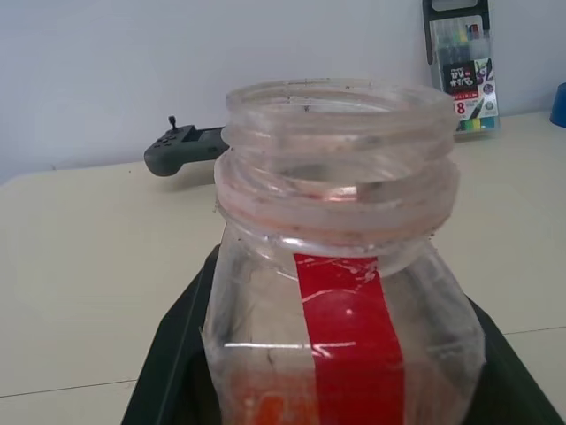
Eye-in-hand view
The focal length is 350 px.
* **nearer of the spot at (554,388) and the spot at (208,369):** spot at (208,369)
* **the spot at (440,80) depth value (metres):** 0.450
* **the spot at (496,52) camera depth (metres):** 0.492
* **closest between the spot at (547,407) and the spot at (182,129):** spot at (547,407)
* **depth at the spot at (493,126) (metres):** 0.448
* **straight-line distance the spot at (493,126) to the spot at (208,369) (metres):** 0.499
